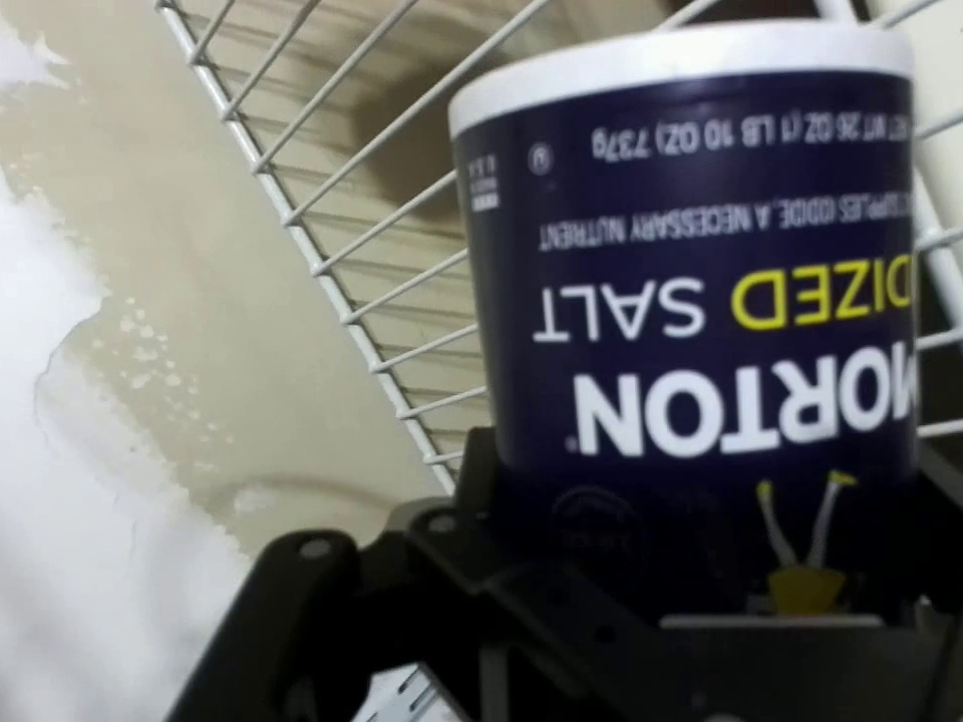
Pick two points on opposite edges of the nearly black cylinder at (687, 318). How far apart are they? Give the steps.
Real span ~ 7.3 cm
Opposite edges: (478, 321), (912, 316)
Span in the image = sqrt((912 - 478)**2 + (321 - 316)**2) = 434 px
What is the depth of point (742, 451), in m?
0.110
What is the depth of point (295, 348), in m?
0.351
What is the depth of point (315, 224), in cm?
37.5
